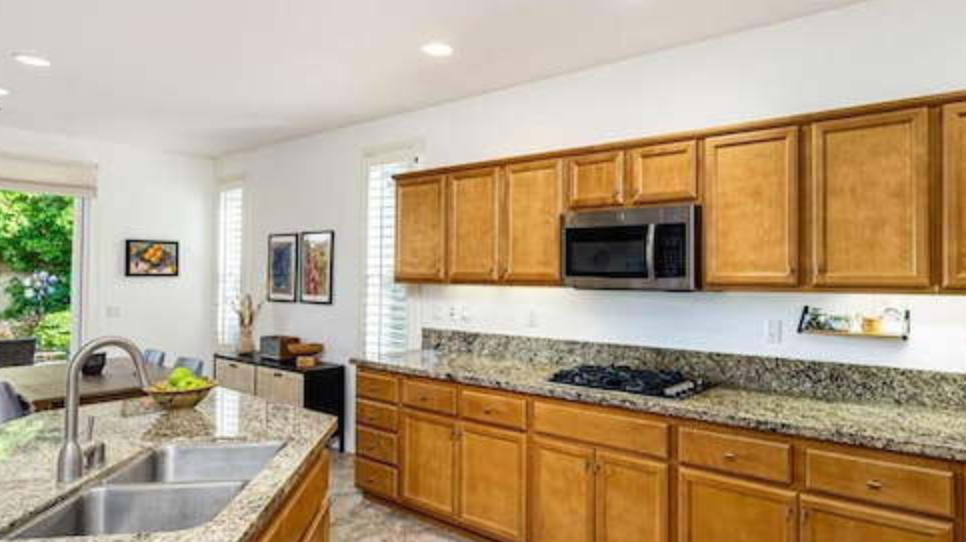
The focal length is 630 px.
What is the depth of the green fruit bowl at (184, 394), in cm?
257.6
